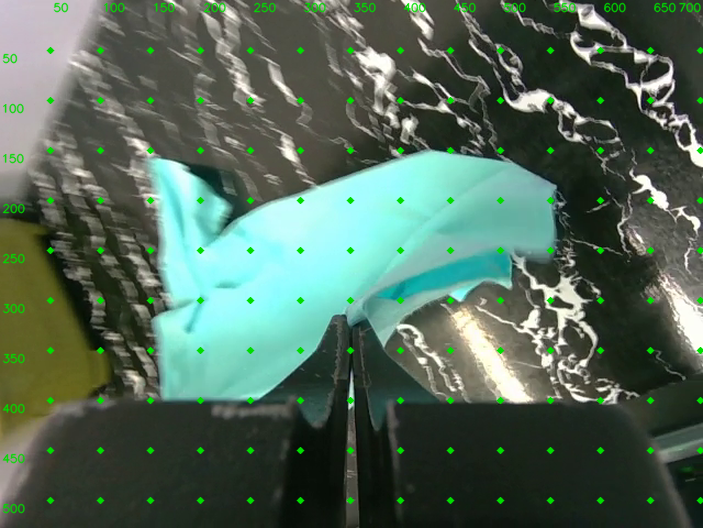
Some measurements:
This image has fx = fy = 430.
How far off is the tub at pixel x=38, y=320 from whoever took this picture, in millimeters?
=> 668
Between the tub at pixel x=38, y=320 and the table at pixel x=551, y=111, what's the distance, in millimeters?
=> 760
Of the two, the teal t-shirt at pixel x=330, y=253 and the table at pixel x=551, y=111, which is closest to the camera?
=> table
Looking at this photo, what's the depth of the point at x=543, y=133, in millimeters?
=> 327
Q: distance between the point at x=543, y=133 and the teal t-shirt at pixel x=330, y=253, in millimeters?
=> 214
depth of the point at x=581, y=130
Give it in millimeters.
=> 313
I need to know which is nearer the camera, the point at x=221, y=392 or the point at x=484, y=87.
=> point at x=484, y=87
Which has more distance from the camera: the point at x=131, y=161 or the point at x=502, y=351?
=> point at x=131, y=161
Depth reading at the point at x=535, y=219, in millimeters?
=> 333
